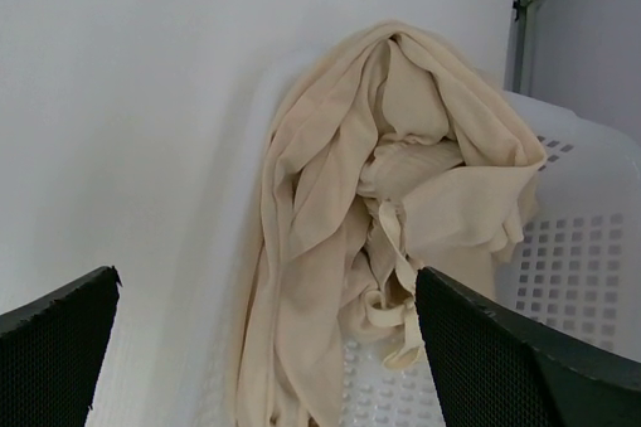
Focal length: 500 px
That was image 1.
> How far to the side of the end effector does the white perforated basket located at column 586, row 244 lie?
Right 0.22 m
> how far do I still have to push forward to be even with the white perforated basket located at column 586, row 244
0.12 m
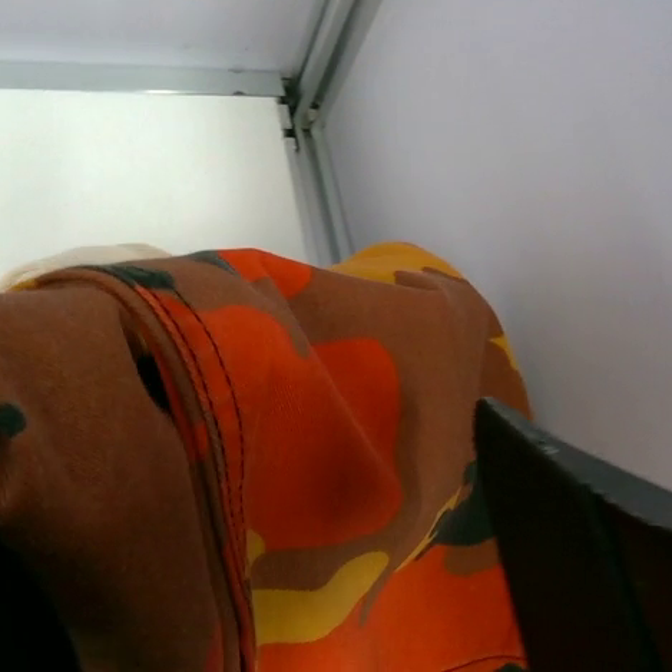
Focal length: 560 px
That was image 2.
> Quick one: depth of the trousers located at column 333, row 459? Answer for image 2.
0.16 m
